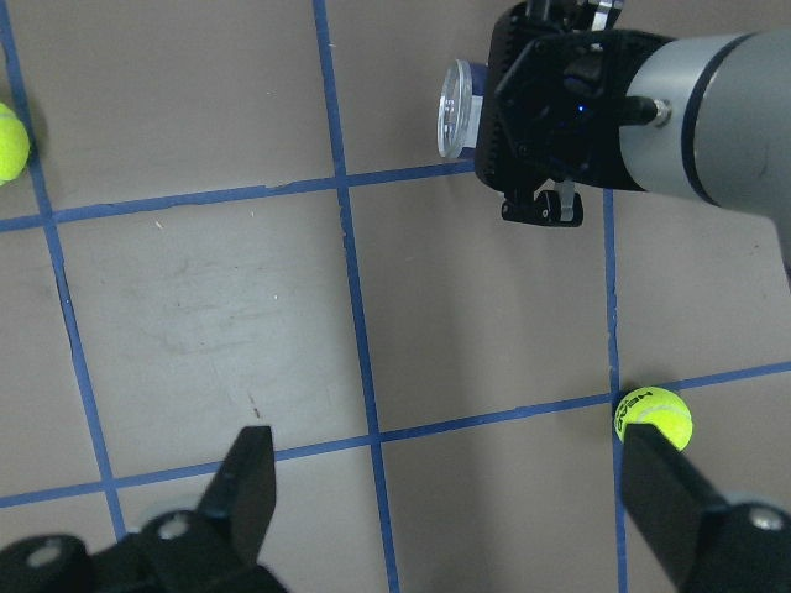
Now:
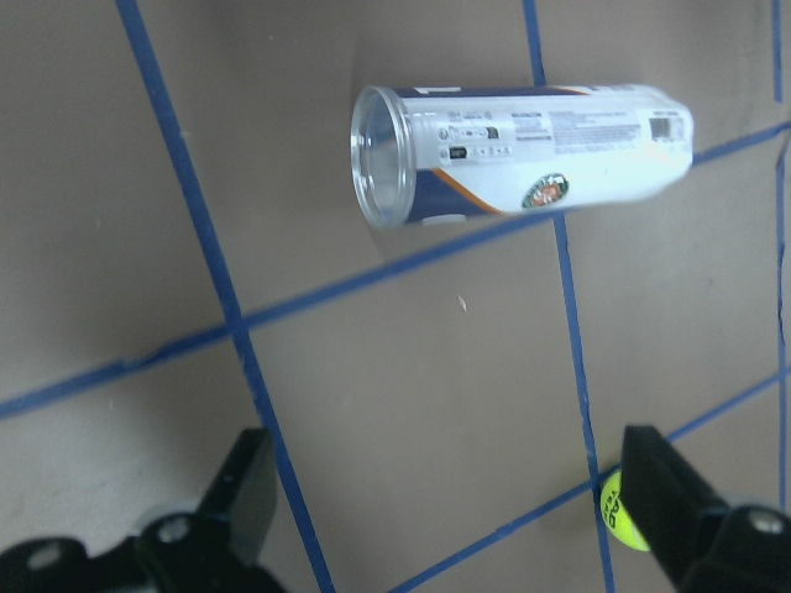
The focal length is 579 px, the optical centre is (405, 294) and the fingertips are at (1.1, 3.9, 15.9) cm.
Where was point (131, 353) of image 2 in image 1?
[271, 183]
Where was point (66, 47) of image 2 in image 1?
out of view
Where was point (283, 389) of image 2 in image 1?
[365, 237]
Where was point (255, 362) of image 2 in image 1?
[349, 211]
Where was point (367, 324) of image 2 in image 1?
[434, 206]
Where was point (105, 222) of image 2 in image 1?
[273, 94]
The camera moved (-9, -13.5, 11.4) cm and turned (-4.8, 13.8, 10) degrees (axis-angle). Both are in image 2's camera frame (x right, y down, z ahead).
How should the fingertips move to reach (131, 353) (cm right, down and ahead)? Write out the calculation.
Match in image 1: (271, 183)
Lens distortion: small
With the camera's turn undone = (271, 183) rotated by (4.8, -13.8, -10) degrees = (84, 160)
Shift in y = 160 - 353 = -193 px
Pixels from centre = 160 - 294 = -134 px
Depth = (focal length * move down - pixels from centre * move ahead) / shift = (579 * (-13.5) - (-134) * 11.4) / (-193) = (-7816.5 - (-1527.6)) / (-193) = -6288.9 / (-193) = 32.6 cm
Right of the camera = (x - centre x) * depth / focal length = (131 - 405) * 32.6 / 579 = -15.4 cm
Down from the camera = (y - centre y) * depth / focal length = (353 - 294) * 32.6 / 579 = 3.3 cm
Offset = (right, down, depth) - fingertips = (-15.4, 3.3, 32.6) - (1.1, 3.9, 15.9) = (-16.5, -0.6, 16.7) cm
Is that point where the fingertips would close? no
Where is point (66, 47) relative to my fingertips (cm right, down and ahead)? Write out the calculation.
Match in image 1: out of view, so can't triangulate
Depth: about 28.3 cm
Right of the camera: about -16.7 cm
Down from the camera: about -12.2 cm
Offset = (right, down, depth) - fingertips = (-16.7, -12.2, 28.3) - (1.1, 3.9, 15.9) = (-17.8, -16.1, 12.4) cm
Is that point where the fingertips would close? no
